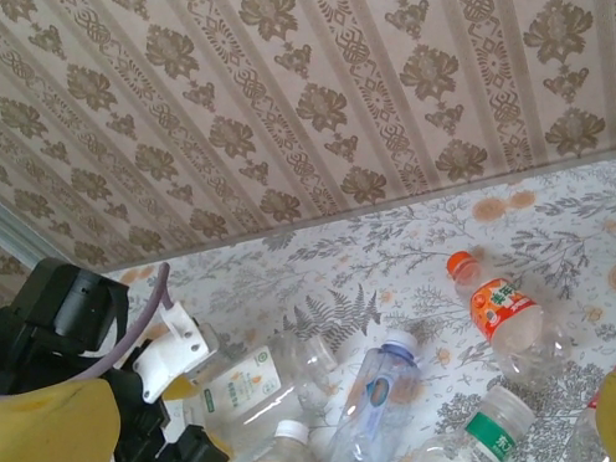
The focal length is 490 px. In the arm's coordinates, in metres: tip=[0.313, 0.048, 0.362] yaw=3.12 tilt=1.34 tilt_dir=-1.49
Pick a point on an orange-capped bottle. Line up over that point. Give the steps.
Orange-capped bottle: at (503, 314)
Going straight down, the gripper lands: below the picture
Gap right in the picture ≈ 0.017 m
Gap up in the picture ≈ 0.217 m
Picture right, in the arm's axes = (cos(yaw), sin(yaw)) = (cos(3.12), sin(3.12)) = (-1.000, 0.022)
Picture up, in the arm's axes = (-sin(yaw), cos(yaw)) = (-0.022, -1.000)
Move = gap right × picture right + gap up × picture up = 0.017 × (-1.000, 0.022) + 0.217 × (-0.022, -1.000) = (-0.022, -0.217) m
Target = tip + move = (0.313, 0.048) + (-0.022, -0.217) = (0.291, -0.169) m
Distance to move = √((-0.022)² + (-0.217)²) = 0.218 m
Lined up to begin with (within 0.02 m)? 0.218 ≥ 0.02, so no
